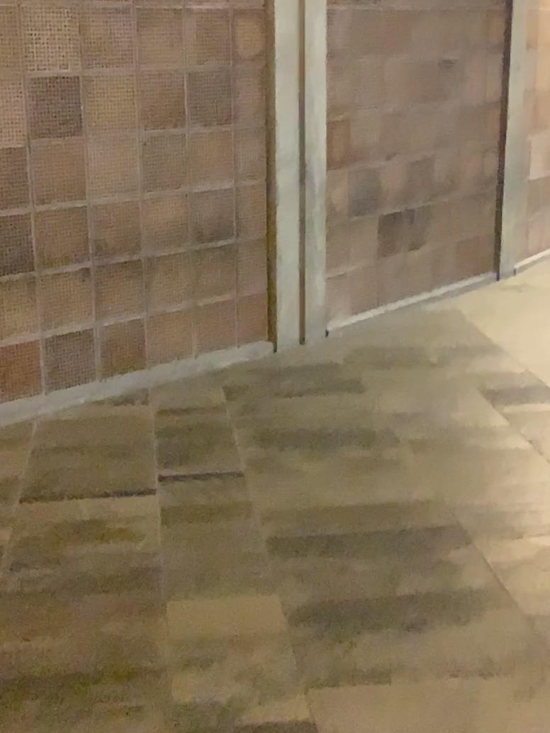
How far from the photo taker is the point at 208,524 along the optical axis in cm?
344

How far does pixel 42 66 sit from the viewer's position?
422 cm

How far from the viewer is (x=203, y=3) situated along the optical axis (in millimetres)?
4677

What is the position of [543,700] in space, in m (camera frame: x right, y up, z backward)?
(0.60, -0.74, -2.54)

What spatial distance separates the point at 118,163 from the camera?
4.55 m

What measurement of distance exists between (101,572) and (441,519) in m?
1.05

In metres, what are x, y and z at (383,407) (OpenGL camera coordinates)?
(0.43, -0.16, -4.47)

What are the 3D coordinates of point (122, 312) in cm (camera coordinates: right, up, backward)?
(-64, 23, -473)

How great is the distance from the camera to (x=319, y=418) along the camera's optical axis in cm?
435

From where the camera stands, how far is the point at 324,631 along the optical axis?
2.83 metres

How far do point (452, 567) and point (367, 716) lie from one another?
765 mm

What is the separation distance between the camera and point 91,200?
14.8 ft

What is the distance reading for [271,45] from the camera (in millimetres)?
4939

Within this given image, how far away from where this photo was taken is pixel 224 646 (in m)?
2.76
